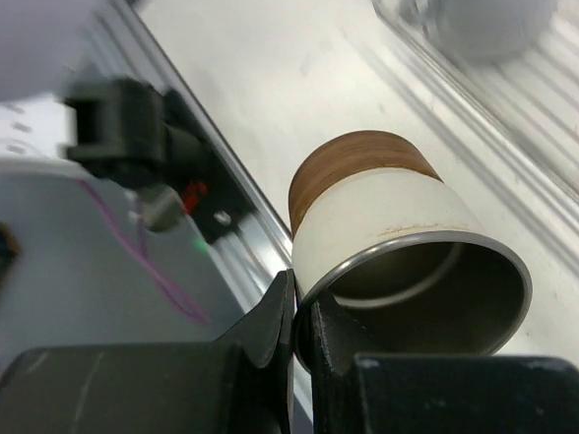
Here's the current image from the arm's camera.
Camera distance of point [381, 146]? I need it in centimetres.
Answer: 13.8 centimetres
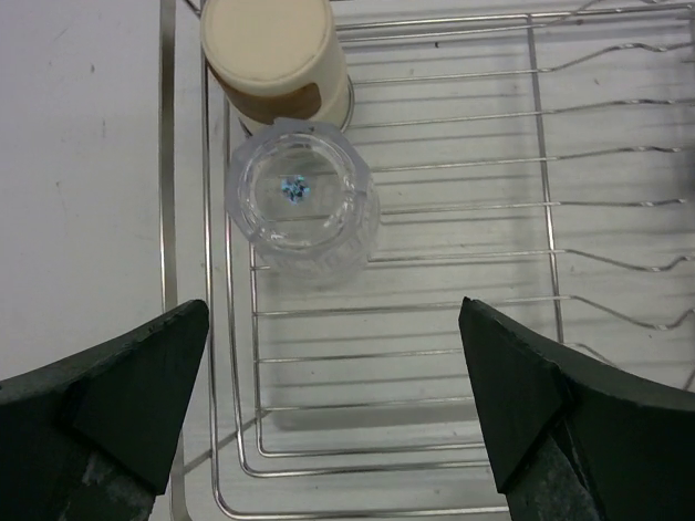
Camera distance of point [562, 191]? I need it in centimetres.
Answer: 29.8 centimetres
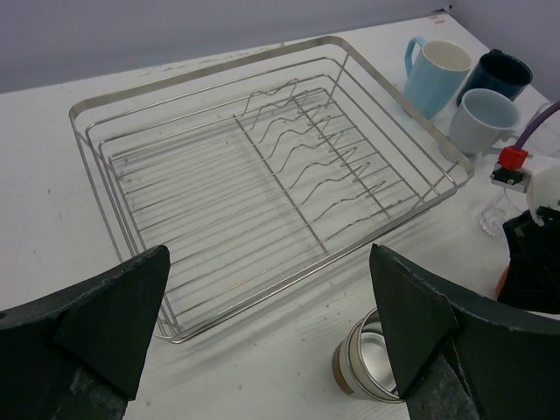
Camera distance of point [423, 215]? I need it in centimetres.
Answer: 50.0 centimetres
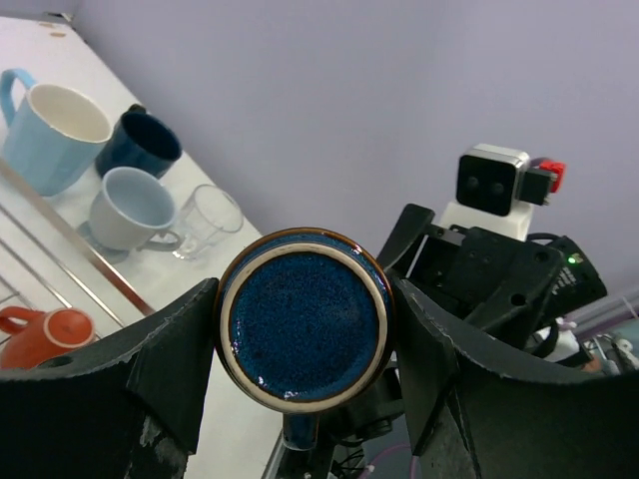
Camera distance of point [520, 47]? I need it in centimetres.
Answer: 58.5 centimetres
